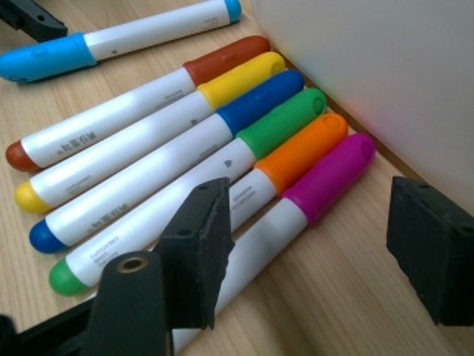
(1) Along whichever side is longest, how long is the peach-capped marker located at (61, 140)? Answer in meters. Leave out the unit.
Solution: 0.13
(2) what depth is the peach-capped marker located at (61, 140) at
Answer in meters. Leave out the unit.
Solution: 0.14
